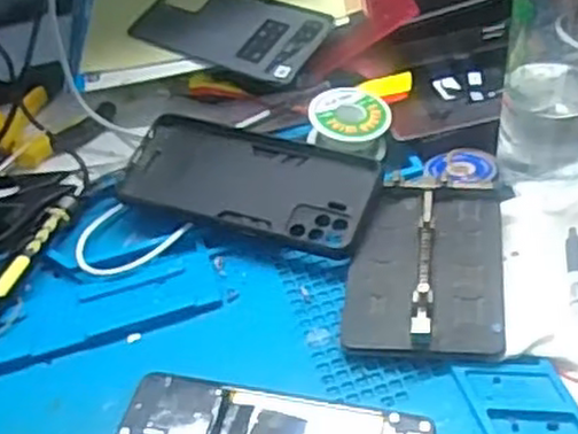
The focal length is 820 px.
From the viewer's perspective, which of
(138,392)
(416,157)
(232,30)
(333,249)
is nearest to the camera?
(138,392)

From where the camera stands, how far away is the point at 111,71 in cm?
61.4

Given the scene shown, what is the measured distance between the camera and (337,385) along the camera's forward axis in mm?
438

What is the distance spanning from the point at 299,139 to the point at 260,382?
0.620 ft

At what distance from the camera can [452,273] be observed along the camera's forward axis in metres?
0.472

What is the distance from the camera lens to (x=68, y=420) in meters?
0.436

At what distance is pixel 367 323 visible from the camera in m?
0.454

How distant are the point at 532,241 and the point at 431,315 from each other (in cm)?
9.5

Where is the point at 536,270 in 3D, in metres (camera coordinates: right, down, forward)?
(0.145, 0.031, 0.475)

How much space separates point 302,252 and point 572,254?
0.164 m

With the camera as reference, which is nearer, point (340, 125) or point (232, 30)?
point (340, 125)

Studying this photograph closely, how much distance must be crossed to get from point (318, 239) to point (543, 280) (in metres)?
0.135

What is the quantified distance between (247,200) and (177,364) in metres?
0.120

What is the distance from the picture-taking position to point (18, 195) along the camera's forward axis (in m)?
0.553

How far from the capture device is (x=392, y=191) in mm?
519

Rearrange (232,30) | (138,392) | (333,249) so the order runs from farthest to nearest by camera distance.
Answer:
(232,30), (333,249), (138,392)

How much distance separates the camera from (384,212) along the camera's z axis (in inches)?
20.05

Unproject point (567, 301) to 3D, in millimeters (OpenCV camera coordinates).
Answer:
(156, 47, 454)

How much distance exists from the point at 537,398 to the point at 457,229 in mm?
121

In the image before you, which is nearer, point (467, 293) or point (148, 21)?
point (467, 293)

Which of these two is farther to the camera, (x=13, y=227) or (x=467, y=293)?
(x=13, y=227)

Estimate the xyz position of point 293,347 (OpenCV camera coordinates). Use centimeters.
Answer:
(0.2, 7.3, 46.1)

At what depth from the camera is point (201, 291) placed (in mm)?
491
